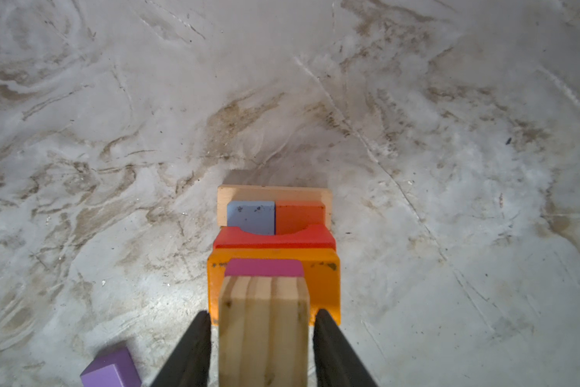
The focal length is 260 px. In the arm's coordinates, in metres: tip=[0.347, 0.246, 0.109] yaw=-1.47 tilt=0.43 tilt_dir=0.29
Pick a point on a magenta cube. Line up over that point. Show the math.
Magenta cube: pixel (264, 267)
Spot straight below the gripper: (260, 324)
Error right in the picture ≈ 0.002 m
Error up in the picture ≈ 0.016 m
Picture right, in the arm's axes = (cos(yaw), sin(yaw)) = (cos(-1.47), sin(-1.47)) = (0.101, -0.995)
Picture up, in the arm's axes = (-sin(yaw), cos(yaw)) = (0.995, 0.101)
Move = error right × picture right + error up × picture up = 0.002 × (0.101, -0.995) + 0.016 × (0.995, 0.101) = (0.016, 0.000) m
Target = tip + move = (0.347, 0.246) + (0.016, 0.000) = (0.363, 0.246) m
Length of the move = √(0.016² + 0.000²) = 0.016 m
Already lined up (within 0.02 m)? 0.016 < 0.02, so yes
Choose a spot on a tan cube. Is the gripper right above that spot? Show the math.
Tan cube: pixel (264, 331)
Spot straight below the gripper: (260, 324)
Error right in the picture ≈ 0.003 m
Error up in the picture ≈ 0.006 m, after correcting for the viewing angle (in raw pixels, the point is below the landing spot)
Picture right, in the arm's axes = (cos(yaw), sin(yaw)) = (cos(-1.47), sin(-1.47)) = (0.101, -0.995)
Picture up, in the arm's axes = (-sin(yaw), cos(yaw)) = (0.995, 0.101)
Move = error right × picture right + error up × picture up = 0.003 × (0.101, -0.995) + 0.006 × (0.995, 0.101) = (0.006, -0.002) m
Target = tip + move = (0.347, 0.246) + (0.006, -0.002) = (0.353, 0.244) m
Length of the move = √(0.006² + (-0.002)²) = 0.006 m
Lined up (within 0.02 m)? 0.006 < 0.02, so yes
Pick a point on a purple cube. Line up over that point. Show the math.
Purple cube: pixel (110, 384)
Spot straight below the gripper: (260, 324)
Error right in the picture ≈ -0.112 m
Error up in the picture ≈ -0.089 m
Picture right, in the arm's axes = (cos(yaw), sin(yaw)) = (cos(-1.47), sin(-1.47)) = (0.101, -0.995)
Picture up, in the arm's axes = (-sin(yaw), cos(yaw)) = (0.995, 0.101)
Move = error right × picture right + error up × picture up = -0.112 × (0.101, -0.995) + (-0.089) × (0.995, 0.101) = (-0.100, 0.102) m
Target = tip + move = (0.347, 0.246) + (-0.100, 0.102) = (0.247, 0.348) m
Length of the move = √((-0.100)² + 0.102²) = 0.143 m
Already lined up (within 0.02 m)? 0.143 ≥ 0.02, so no
